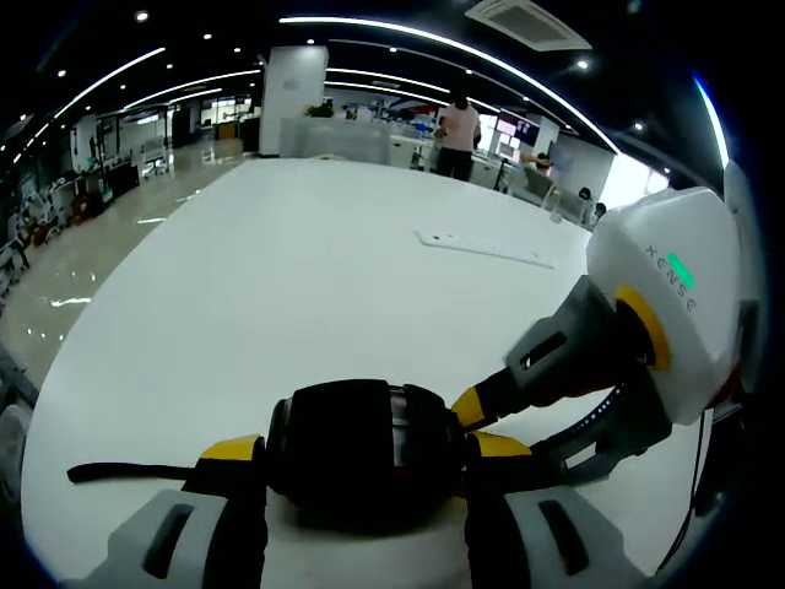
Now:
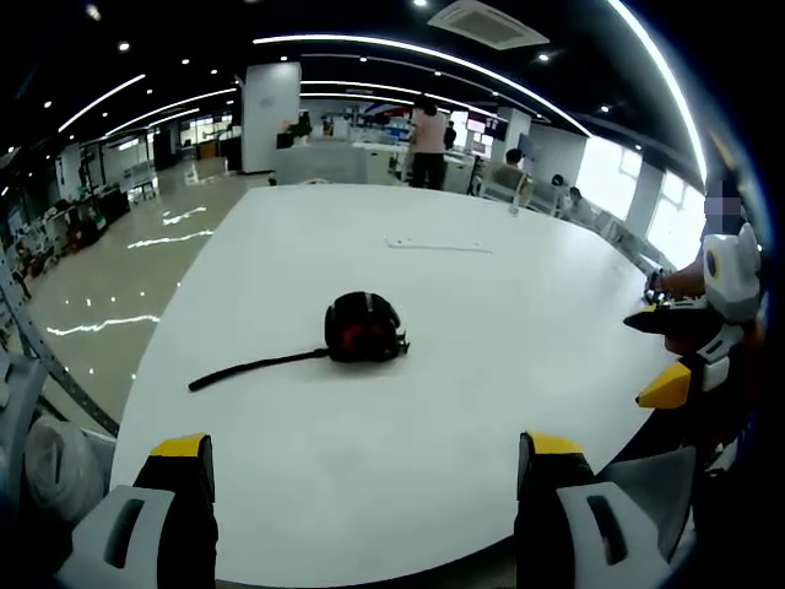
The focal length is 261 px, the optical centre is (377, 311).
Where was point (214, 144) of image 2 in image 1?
[233, 125]
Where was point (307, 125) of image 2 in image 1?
[329, 109]
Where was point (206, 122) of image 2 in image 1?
[228, 103]
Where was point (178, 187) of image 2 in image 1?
[193, 165]
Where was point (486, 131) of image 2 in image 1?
[516, 134]
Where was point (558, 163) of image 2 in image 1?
[585, 177]
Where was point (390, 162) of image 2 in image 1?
[413, 157]
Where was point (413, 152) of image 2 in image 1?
[439, 147]
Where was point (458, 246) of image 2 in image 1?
[514, 254]
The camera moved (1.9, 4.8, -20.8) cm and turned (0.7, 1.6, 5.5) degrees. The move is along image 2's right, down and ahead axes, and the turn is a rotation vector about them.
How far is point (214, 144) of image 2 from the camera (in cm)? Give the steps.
In image 1: (233, 125)
Lens distortion: too large to triangulate
Estimated depth ≈ 433.1 cm
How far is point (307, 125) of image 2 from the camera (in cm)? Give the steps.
In image 1: (329, 109)
Lens distortion: too large to triangulate
Estimated depth ≈ 301.1 cm
